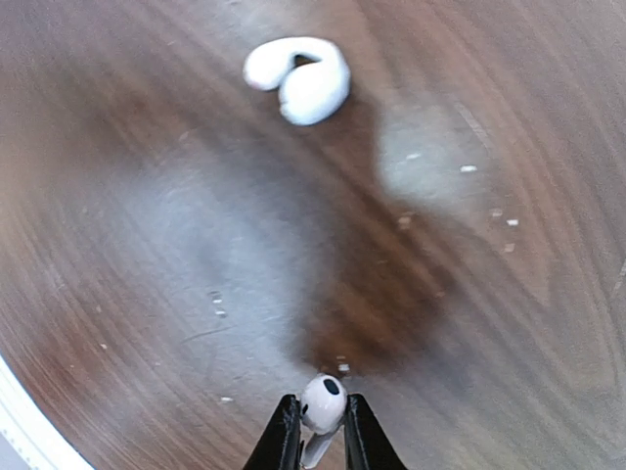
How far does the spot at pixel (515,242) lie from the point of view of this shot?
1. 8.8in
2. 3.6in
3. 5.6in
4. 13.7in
2. 3.6in
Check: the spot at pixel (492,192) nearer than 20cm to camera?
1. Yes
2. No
1. Yes
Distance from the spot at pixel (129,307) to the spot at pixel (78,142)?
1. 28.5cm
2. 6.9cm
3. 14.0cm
2. 6.9cm
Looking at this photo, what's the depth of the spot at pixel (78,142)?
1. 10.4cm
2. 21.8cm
1. 10.4cm
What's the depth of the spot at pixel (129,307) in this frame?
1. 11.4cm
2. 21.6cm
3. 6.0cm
1. 11.4cm
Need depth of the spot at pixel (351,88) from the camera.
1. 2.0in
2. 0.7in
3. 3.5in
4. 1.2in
3. 3.5in
